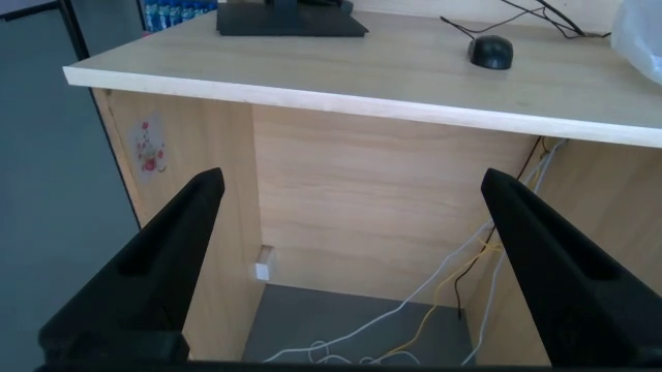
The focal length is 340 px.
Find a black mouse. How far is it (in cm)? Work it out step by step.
Pixel: (490, 48)
Edge pixels: (469, 52), (512, 52)
Size in the image = 512 − 469 = 43 px
Physical size ≈ 5.2 cm
Distance from the camera = focal length × physical size ÷ size in the image = 340 × 5.2 ÷ 43 = 41.1 cm
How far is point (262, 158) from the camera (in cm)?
91.0
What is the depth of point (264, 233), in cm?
108.1
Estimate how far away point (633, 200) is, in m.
0.552
